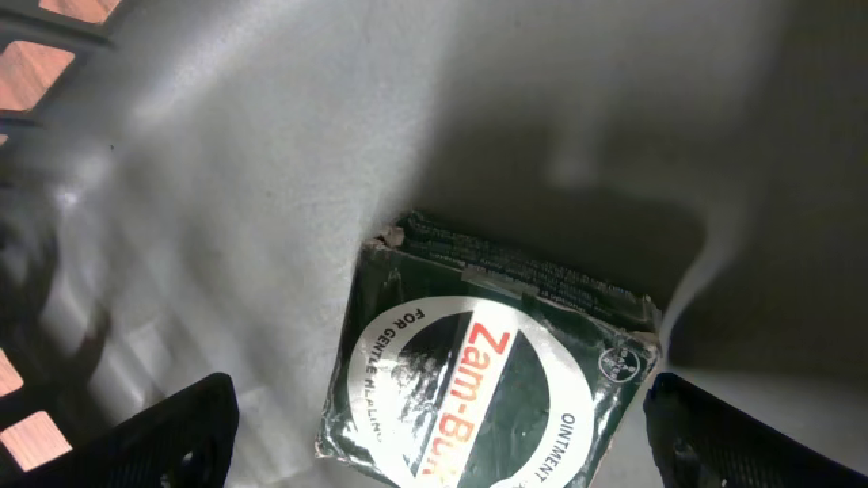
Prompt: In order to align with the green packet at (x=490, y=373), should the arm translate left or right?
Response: right

